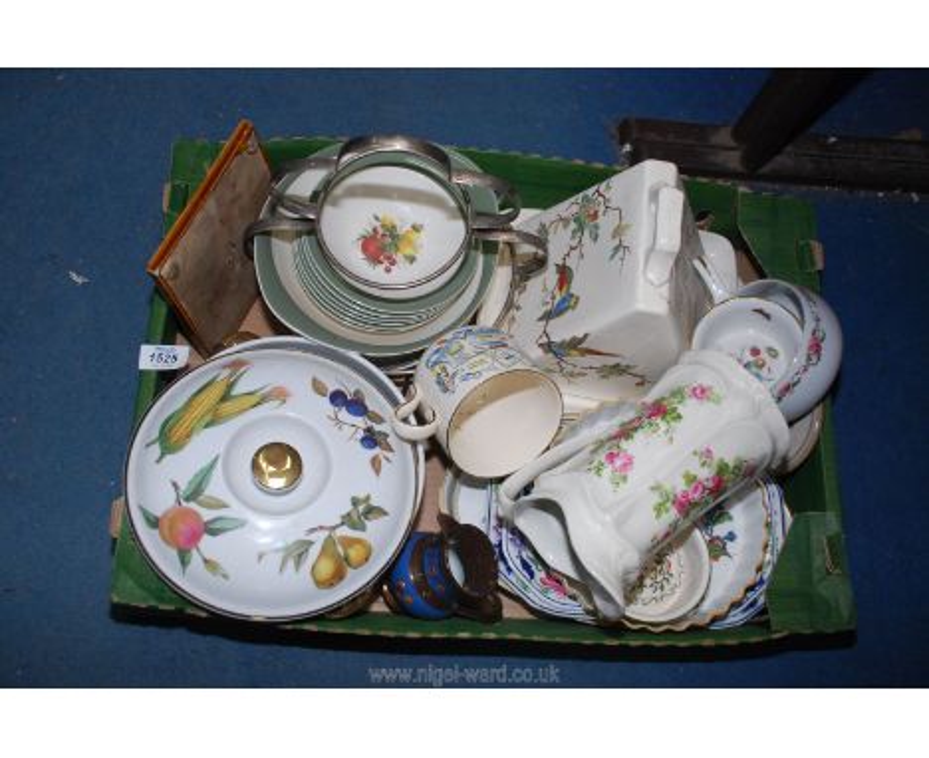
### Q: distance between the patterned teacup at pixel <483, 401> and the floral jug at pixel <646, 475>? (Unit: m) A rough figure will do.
Somewhere around 0.20 metres.

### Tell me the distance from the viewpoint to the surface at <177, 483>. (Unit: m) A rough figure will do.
The camera is 0.93 metres from the surface at <177, 483>.

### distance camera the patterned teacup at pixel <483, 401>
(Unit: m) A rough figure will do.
It's 1.07 metres away.

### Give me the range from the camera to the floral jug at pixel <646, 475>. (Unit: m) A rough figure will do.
I'd say 0.90 metres.

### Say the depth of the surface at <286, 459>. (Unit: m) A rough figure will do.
Close to 0.92 metres.

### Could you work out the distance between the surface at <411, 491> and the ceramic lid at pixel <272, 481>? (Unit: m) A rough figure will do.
~0.11 metres

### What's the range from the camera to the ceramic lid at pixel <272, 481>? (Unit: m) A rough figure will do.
Around 0.92 metres.

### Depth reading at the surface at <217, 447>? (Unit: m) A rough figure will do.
The depth is 0.93 metres.

